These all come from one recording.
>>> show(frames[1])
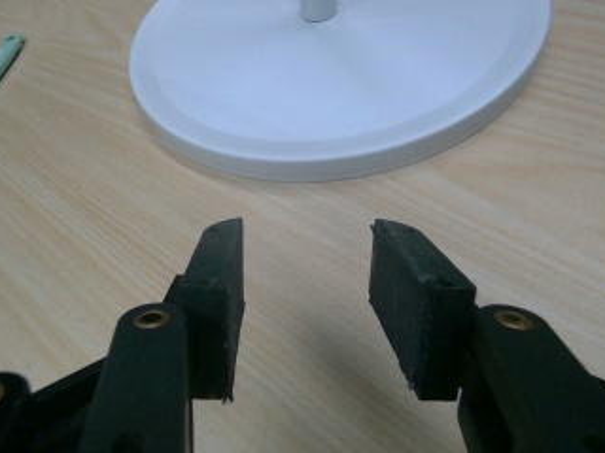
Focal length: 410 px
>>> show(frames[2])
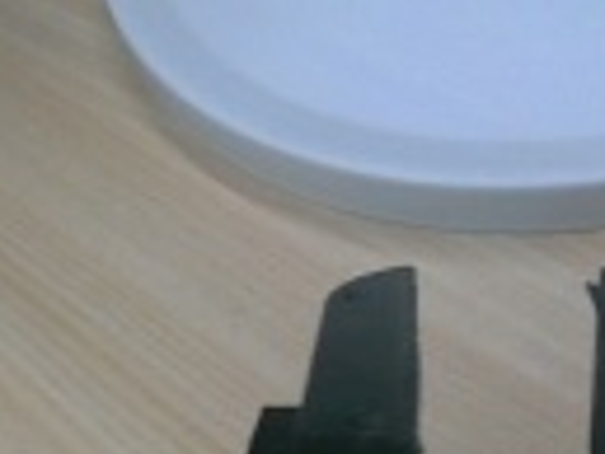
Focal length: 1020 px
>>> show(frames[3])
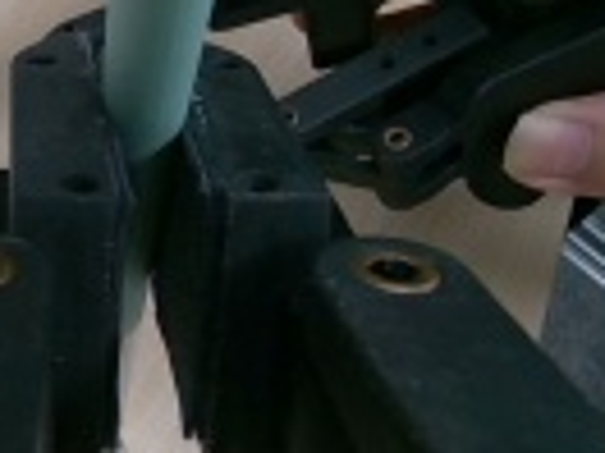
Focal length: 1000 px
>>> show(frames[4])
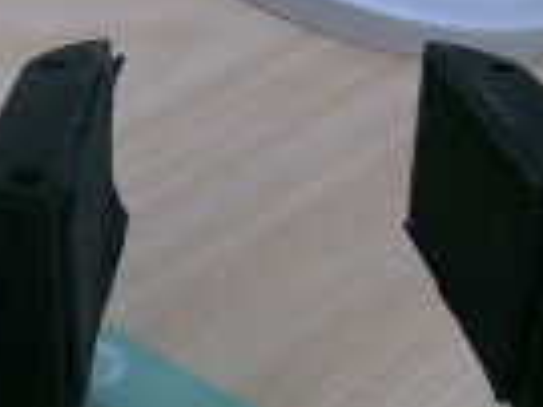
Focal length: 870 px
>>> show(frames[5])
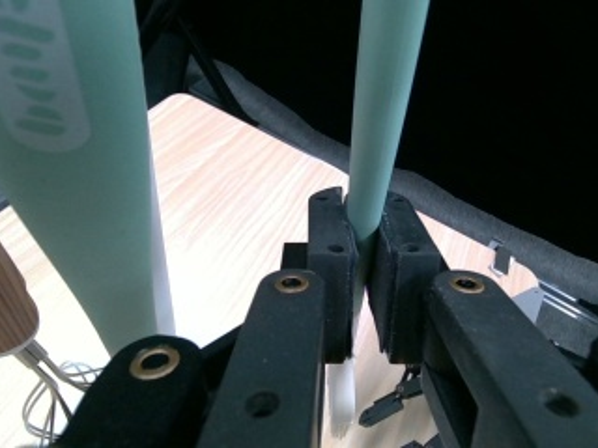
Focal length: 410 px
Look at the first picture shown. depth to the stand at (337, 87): 18.1 cm.
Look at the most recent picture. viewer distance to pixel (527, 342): 5.8 cm.
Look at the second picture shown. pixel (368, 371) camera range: 7.9 cm.
